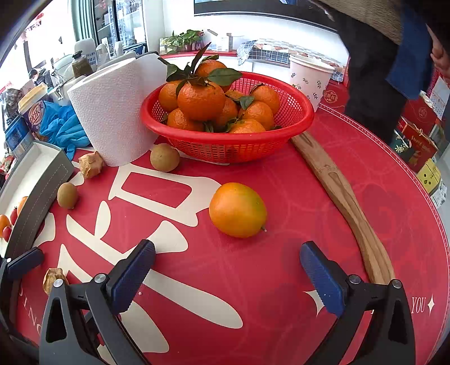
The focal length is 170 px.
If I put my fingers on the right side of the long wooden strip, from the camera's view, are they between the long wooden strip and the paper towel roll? no
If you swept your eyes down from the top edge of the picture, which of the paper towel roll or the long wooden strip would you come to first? the paper towel roll
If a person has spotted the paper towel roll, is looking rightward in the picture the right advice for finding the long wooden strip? yes
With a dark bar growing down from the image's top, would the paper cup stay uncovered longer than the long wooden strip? no
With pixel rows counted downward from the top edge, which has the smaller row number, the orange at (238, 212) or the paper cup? the paper cup
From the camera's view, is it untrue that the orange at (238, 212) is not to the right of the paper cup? no
